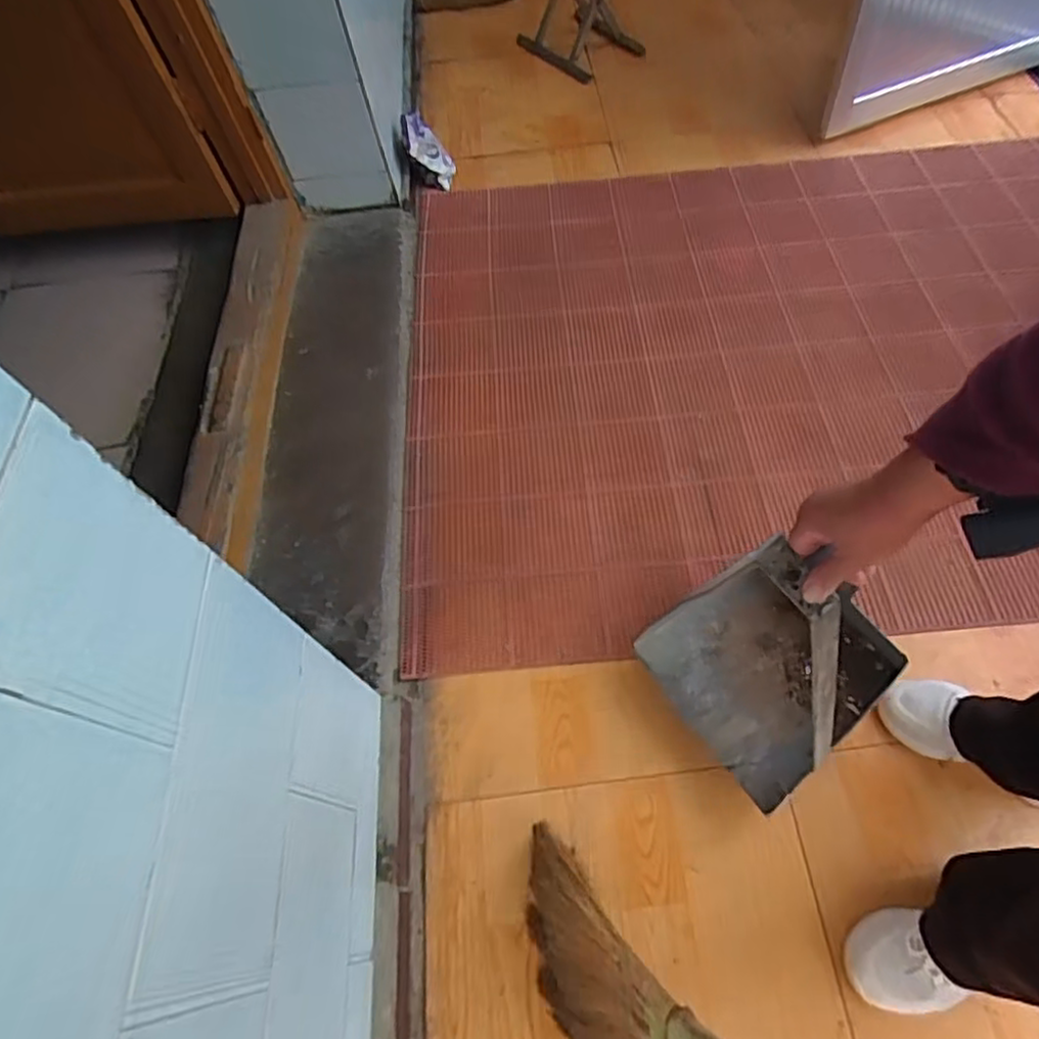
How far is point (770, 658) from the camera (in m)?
0.871
